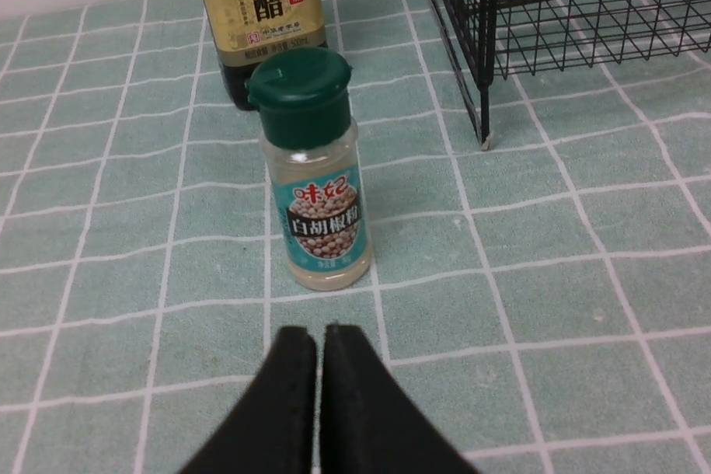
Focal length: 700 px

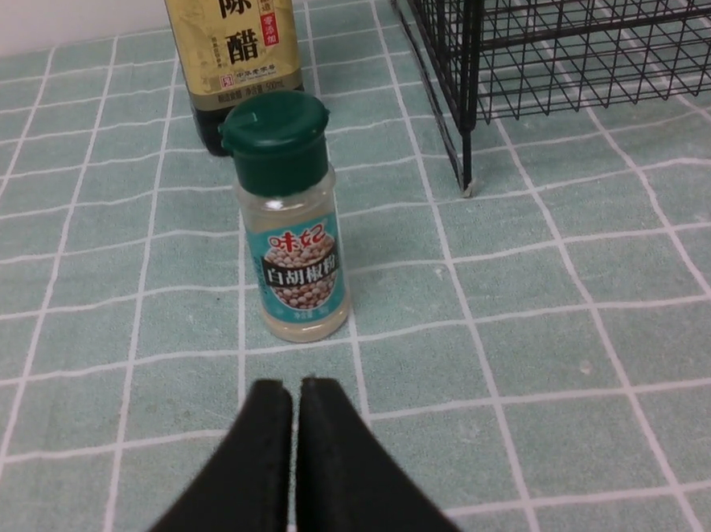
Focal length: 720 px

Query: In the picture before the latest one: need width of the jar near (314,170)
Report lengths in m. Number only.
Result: 0.035
